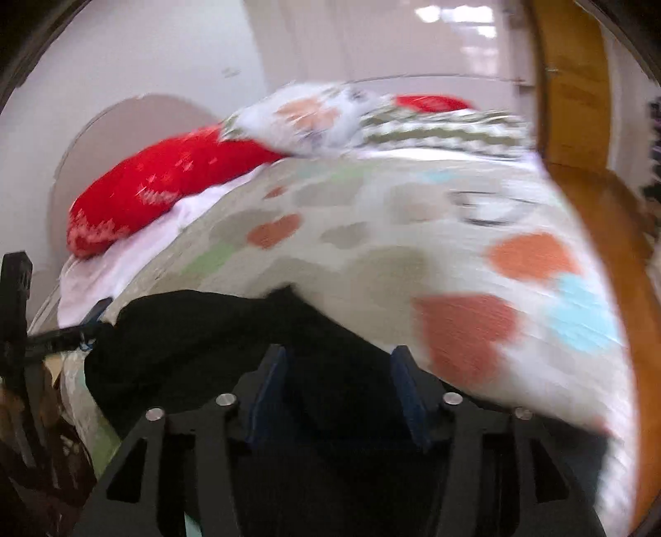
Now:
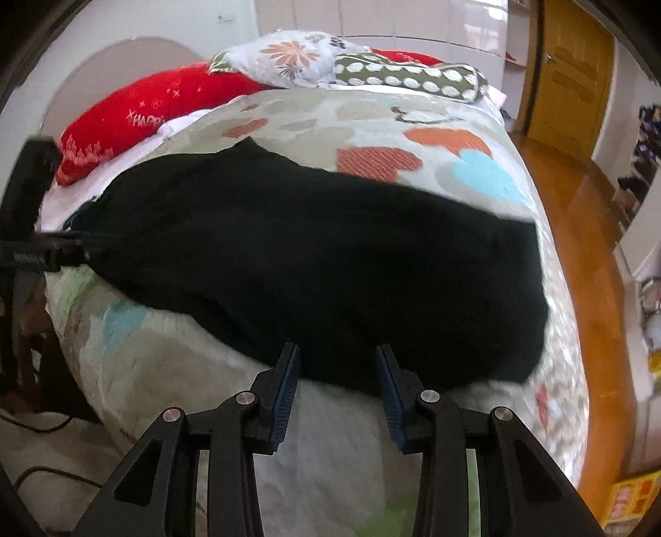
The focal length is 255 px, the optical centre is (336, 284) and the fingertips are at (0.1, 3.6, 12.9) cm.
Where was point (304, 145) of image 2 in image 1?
[365, 287]
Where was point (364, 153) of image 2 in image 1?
[449, 308]
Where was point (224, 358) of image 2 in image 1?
out of view
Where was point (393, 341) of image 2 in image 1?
out of view
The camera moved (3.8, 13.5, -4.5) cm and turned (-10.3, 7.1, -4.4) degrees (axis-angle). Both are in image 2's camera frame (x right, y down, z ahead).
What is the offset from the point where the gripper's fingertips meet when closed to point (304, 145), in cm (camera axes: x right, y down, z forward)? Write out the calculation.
In image 1: (365, 287)
Lens distortion: too large to triangulate
Estimated depth ~ 28.7 cm
Right of the camera ~ -4.0 cm
Down from the camera ~ -17.6 cm
Offset = (right, down, depth) - fingertips = (-4.0, -17.6, 28.7) - (0.1, 3.6, 12.9) = (-4.1, -21.2, 15.8) cm
Would the fingertips close on that exact spot? no
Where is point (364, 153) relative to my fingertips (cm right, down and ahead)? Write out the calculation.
In image 1: (449, 308)
Lens distortion: too large to triangulate
Estimated depth ~ 25.4 cm
Right of the camera ~ 3.0 cm
Down from the camera ~ -14.5 cm
Offset = (right, down, depth) - fingertips = (3.0, -14.5, 25.4) - (0.1, 3.6, 12.9) = (2.9, -18.1, 12.5) cm
Would the fingertips close on that exact spot? no
